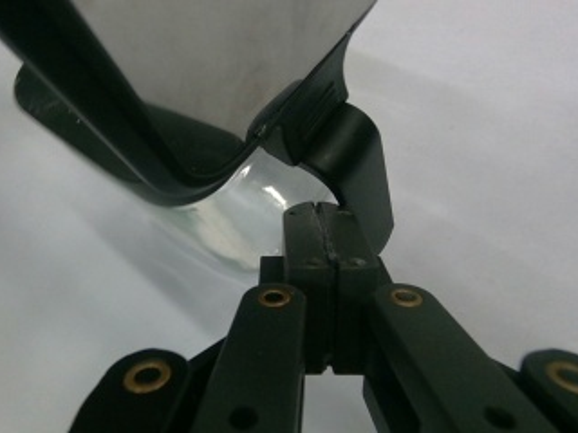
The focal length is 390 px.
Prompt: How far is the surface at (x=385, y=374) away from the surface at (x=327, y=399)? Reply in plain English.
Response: It comes to 76 mm.

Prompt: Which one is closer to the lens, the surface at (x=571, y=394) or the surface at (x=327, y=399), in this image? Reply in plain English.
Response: Closer: the surface at (x=571, y=394)

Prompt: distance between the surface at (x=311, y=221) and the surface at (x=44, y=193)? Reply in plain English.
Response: I get 176 mm.

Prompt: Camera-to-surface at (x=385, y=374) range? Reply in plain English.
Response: 67 mm or so.

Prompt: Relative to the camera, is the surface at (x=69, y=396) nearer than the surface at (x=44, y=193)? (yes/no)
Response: yes

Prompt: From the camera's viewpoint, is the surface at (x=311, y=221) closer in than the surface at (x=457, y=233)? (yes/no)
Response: yes

